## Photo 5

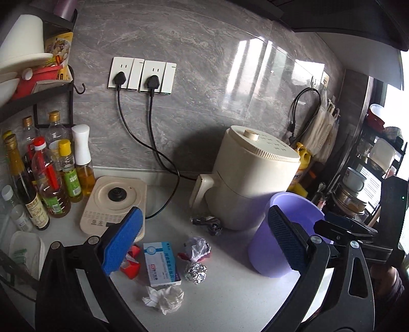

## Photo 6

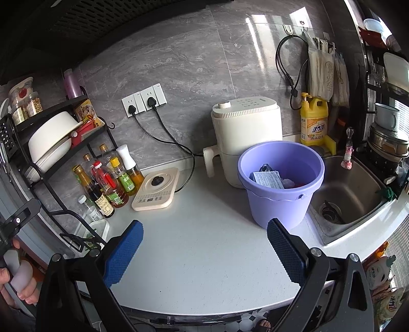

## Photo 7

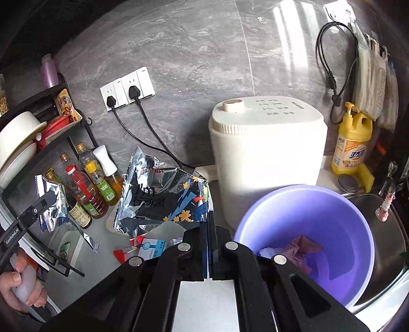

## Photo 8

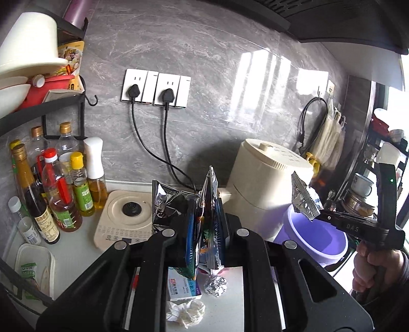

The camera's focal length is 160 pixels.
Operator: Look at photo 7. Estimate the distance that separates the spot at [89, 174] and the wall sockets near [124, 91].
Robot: 29.7 centimeters
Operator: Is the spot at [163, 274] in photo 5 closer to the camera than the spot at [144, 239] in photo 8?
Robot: yes
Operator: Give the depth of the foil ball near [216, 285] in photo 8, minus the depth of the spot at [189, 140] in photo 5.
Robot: -24.5 centimeters
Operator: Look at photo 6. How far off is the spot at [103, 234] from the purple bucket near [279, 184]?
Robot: 59.4 centimeters
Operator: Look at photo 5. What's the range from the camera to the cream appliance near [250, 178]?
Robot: 34.2 centimeters
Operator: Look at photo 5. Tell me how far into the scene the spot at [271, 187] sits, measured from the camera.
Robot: 35.3 centimeters
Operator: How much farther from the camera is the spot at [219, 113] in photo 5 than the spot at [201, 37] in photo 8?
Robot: 14.6 centimeters
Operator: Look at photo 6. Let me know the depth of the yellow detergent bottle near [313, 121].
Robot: 50.4 centimeters
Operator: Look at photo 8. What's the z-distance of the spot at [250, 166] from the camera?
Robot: 37.0 centimeters
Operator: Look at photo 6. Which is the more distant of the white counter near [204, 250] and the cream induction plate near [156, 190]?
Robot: the cream induction plate
